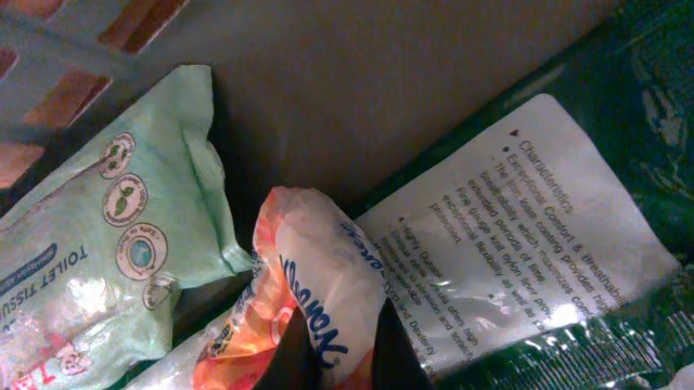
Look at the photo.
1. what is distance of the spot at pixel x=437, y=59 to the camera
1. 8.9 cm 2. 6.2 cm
1
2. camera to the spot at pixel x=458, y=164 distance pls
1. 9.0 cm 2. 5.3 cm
1
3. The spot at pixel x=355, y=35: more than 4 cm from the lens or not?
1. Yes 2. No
1
